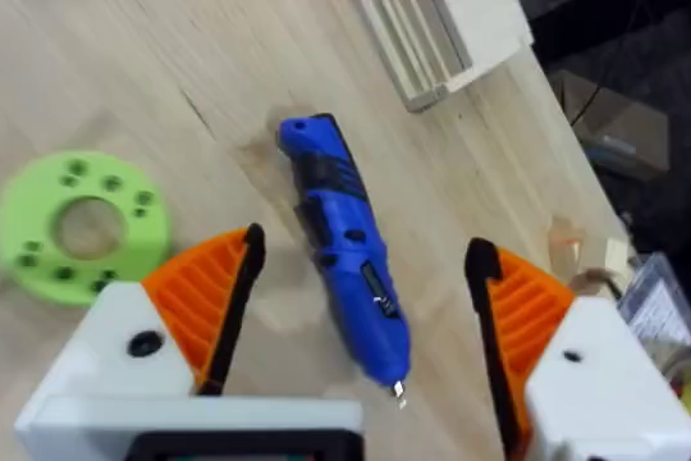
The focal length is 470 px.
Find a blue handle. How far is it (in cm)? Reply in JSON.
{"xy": [337, 210], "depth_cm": 31.9}
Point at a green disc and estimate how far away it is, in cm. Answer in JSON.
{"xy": [77, 174], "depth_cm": 26.9}
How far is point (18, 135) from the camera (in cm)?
26.8
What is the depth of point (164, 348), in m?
0.145
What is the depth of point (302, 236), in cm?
34.8
